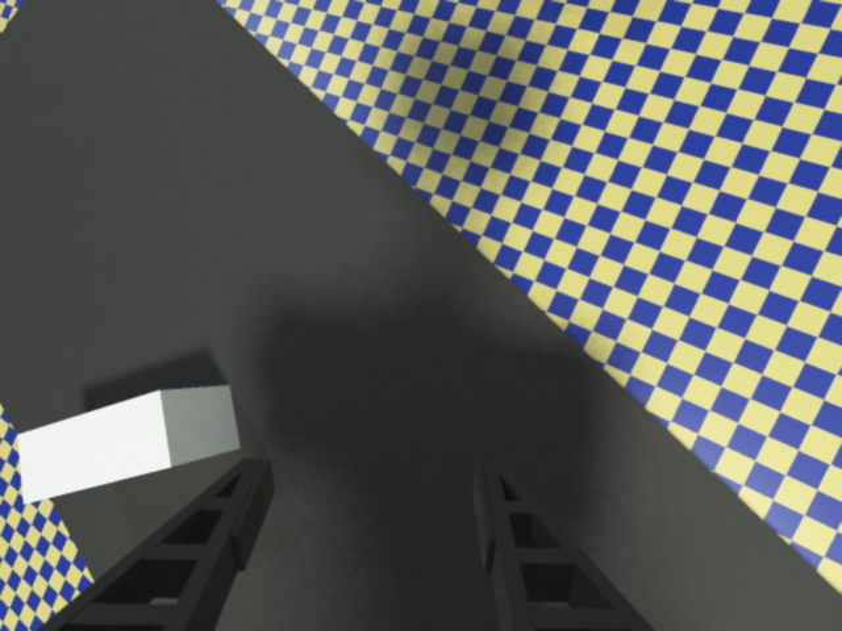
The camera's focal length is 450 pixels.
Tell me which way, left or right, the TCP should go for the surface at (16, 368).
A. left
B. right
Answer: A
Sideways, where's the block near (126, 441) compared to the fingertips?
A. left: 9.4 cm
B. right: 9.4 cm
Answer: A
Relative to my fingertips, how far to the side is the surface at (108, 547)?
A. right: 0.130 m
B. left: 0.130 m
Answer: B
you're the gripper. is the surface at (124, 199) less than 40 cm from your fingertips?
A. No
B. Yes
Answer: B
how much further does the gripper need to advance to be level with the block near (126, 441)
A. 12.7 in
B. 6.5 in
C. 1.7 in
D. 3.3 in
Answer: C
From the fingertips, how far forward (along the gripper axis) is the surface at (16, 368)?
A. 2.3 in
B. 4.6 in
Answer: B
